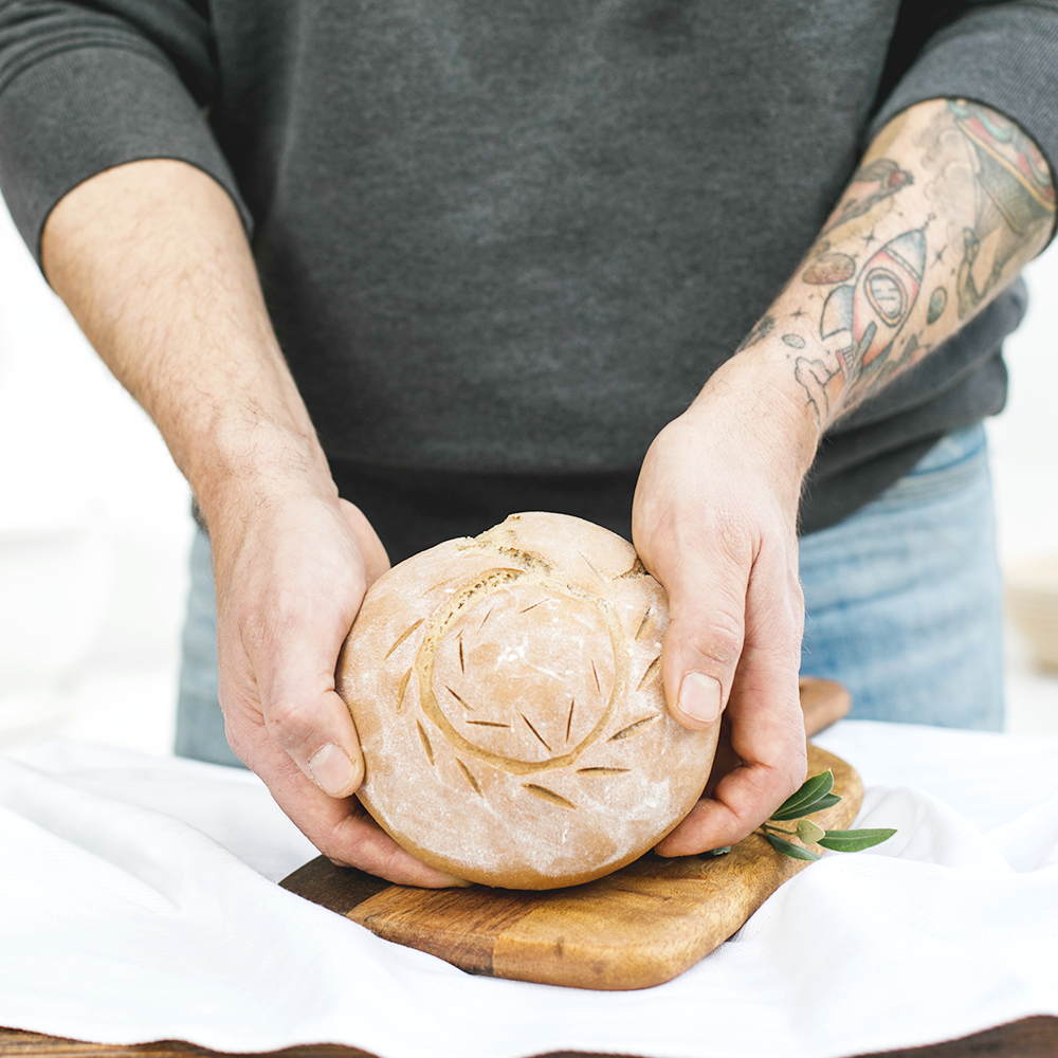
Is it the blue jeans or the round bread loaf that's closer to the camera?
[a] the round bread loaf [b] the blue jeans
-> a
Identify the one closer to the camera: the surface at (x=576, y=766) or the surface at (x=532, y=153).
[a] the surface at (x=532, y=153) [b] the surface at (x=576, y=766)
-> b
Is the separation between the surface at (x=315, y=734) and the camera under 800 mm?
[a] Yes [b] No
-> a
